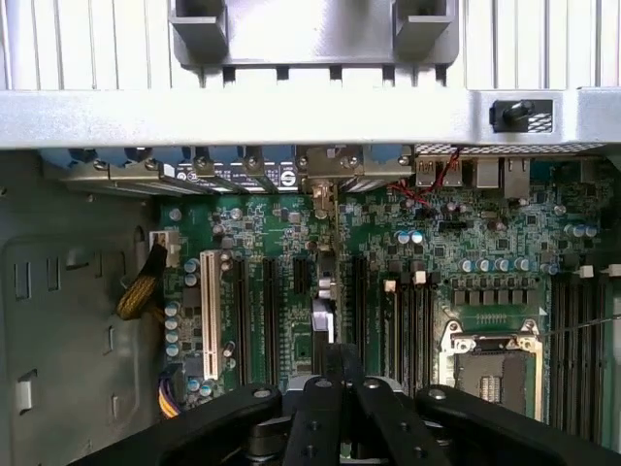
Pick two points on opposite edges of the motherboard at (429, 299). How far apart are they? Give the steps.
Physical span ≈ 31.5 cm
Endpoints: (165, 294), (609, 303)
Span in pixels = √((609 - 165)² + (303 - 294)²) = 444 px
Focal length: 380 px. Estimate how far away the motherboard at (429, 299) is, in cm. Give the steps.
Depth = focal length · physical span / span in pixels = 380 · 31.5 / 444 = 27.0 cm
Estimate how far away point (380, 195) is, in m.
0.27
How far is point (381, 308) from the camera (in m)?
0.27
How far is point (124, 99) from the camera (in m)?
0.11
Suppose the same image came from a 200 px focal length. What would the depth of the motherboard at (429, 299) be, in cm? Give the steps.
Depth = focal length · physical span / span in pixels = 200 · 31.5 / 444 = 14.2 cm
